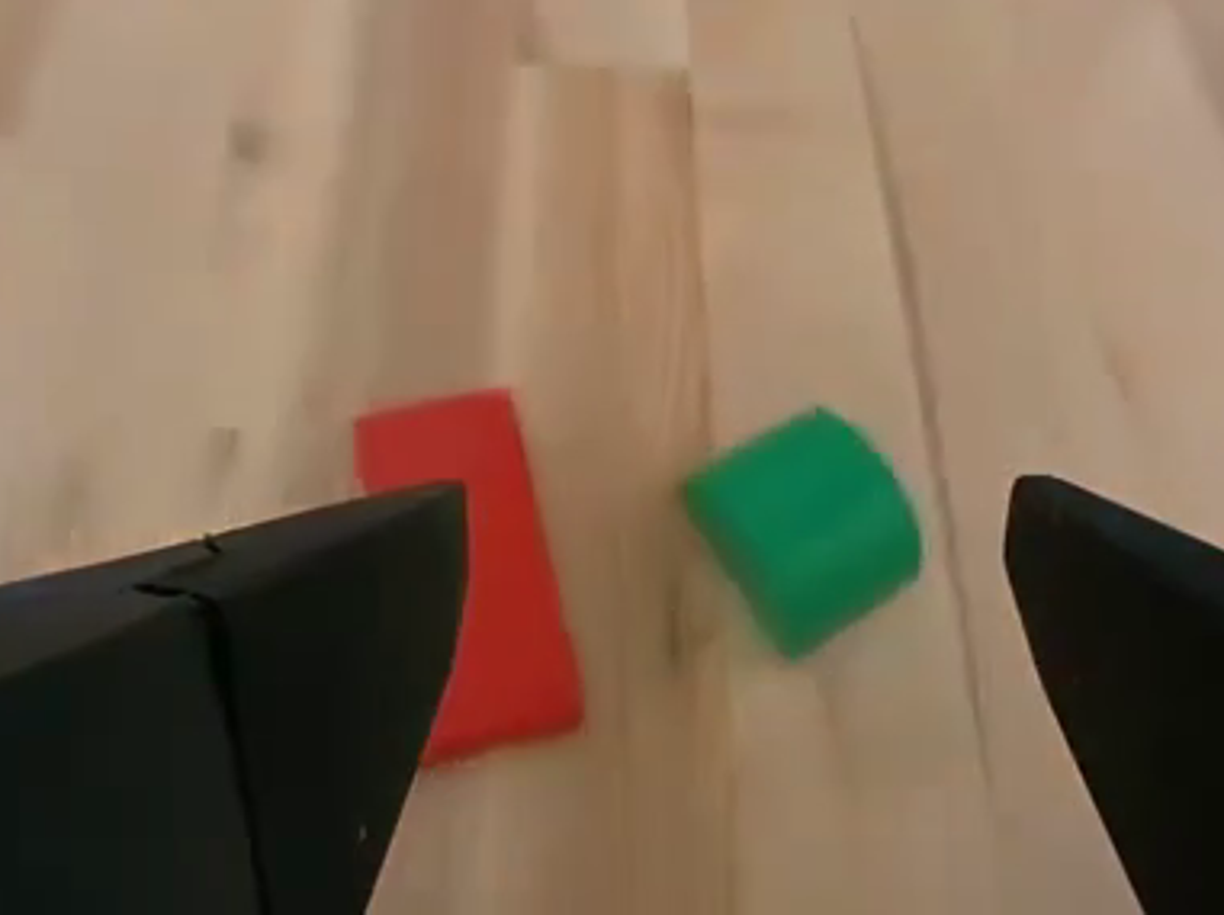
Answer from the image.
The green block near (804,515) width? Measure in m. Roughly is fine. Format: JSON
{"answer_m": 0.03}
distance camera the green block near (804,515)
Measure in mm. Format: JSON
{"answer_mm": 185}
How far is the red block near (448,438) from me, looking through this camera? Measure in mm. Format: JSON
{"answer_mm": 188}
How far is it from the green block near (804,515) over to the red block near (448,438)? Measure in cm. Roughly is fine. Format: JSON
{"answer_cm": 7}
